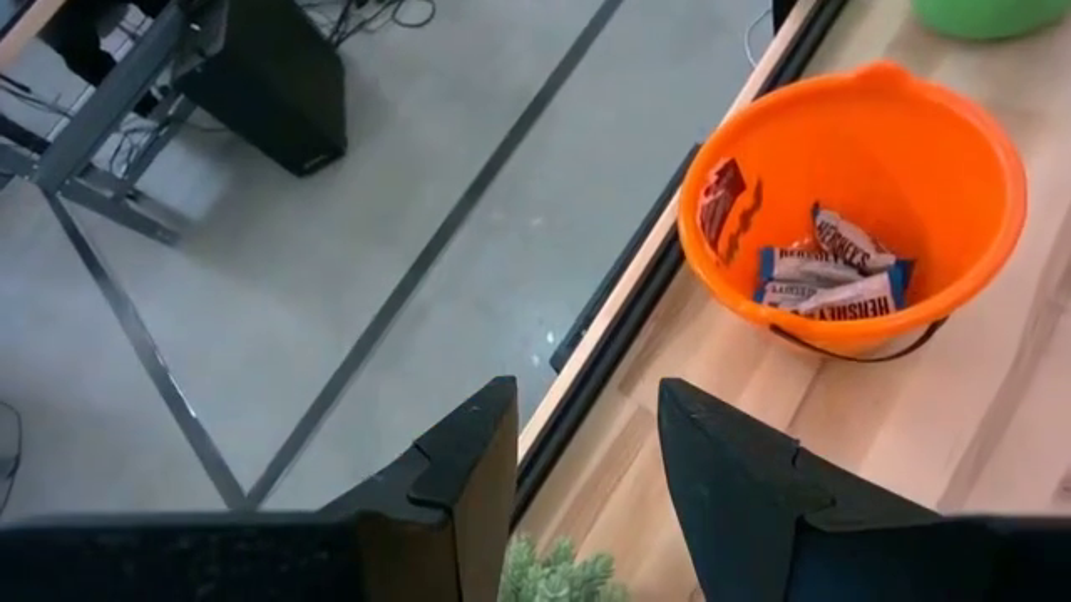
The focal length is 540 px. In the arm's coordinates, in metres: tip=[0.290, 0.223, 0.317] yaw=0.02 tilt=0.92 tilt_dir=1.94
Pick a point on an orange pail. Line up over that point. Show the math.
Orange pail: at (854, 199)
Where the gripper would land: (753, 538)
Gap right in the picture ≈ 0.112 m
Gap up in the picture ≈ 0.213 m
Picture right, in the arm's axes = (cos(yaw), sin(yaw)) = (cos(0.02), sin(0.02)) = (1.000, 0.020)
Picture up, in the arm's axes = (-sin(yaw), cos(yaw)) = (-0.020, 1.000)
Move = gap right * picture right + gap up * picture up = 0.112 * (1.000, 0.020) + 0.213 * (-0.020, 1.000) = (0.108, 0.215) m
Goal = tip + move = (0.290, 0.223) + (0.108, 0.215) = (0.398, 0.438) m
Distance to move = sqrt(0.108^2 + 0.215^2) = 0.241 m
Lined up to begin with (within 0.02 m)? 0.241 >= 0.02, so no
